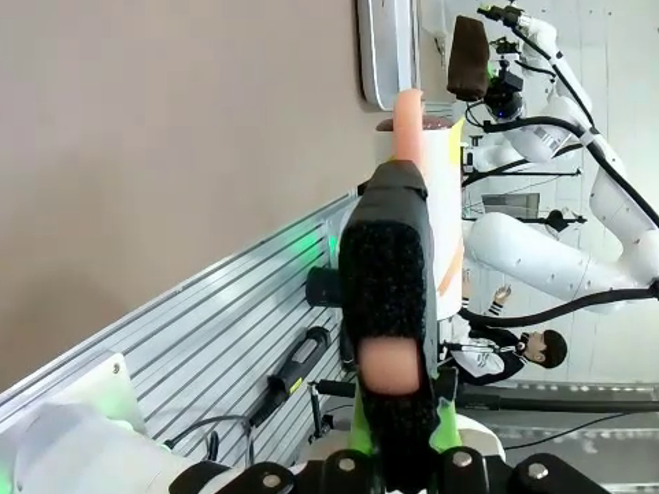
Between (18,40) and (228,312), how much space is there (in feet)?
1.714

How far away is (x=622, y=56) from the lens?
10.774 feet

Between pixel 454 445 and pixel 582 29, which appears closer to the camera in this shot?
pixel 454 445

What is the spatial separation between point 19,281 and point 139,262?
4.13 inches

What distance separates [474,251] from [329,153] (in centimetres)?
43.8

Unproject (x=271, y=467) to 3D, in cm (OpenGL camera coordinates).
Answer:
(-1.3, -4.8, -10.0)

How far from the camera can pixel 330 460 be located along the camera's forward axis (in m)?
0.103

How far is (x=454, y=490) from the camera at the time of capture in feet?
0.298

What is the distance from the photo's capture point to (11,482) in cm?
34.4

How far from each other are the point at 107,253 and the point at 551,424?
418.0cm

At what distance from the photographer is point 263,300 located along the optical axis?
80.7cm

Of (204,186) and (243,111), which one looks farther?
(243,111)

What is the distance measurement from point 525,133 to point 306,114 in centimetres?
71.7

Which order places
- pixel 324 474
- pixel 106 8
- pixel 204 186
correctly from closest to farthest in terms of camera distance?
pixel 324 474, pixel 106 8, pixel 204 186

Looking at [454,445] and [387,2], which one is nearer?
[454,445]

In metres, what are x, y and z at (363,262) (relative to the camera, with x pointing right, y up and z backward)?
(0.007, -0.003, -0.099)

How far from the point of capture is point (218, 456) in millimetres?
661

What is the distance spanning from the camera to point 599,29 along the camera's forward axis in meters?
3.302

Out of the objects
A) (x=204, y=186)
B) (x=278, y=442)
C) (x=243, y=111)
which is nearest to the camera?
(x=204, y=186)

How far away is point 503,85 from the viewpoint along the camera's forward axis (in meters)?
0.983

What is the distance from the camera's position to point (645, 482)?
292.5 centimetres

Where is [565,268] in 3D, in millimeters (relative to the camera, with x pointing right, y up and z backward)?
(468, -45, -916)

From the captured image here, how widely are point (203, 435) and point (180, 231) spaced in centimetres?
37.0
